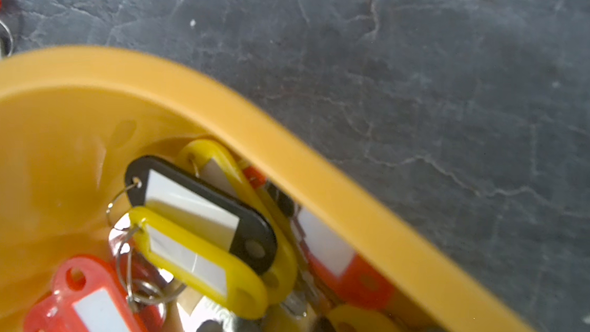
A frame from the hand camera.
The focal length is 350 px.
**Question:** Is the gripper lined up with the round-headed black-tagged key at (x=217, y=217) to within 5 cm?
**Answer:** Yes

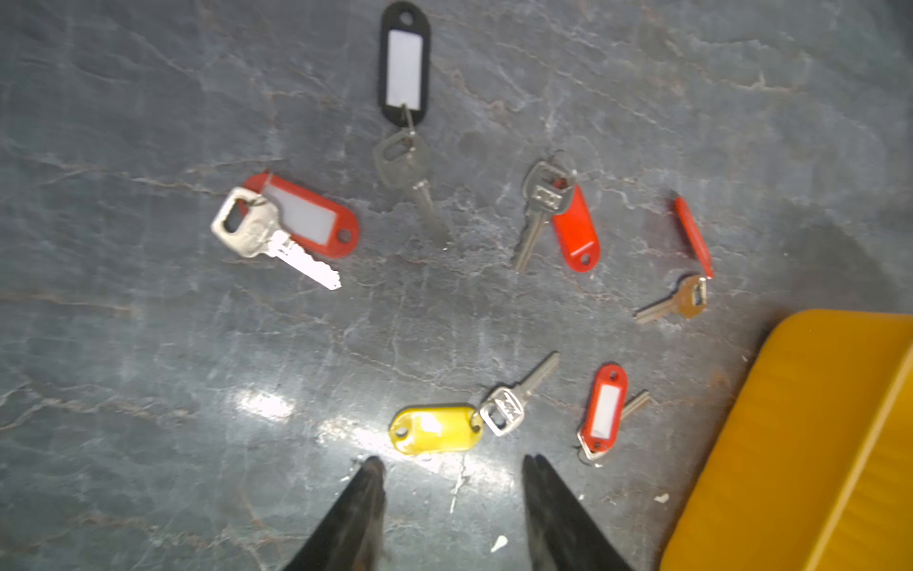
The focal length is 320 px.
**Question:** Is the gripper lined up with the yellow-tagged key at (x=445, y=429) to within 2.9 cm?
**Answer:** No

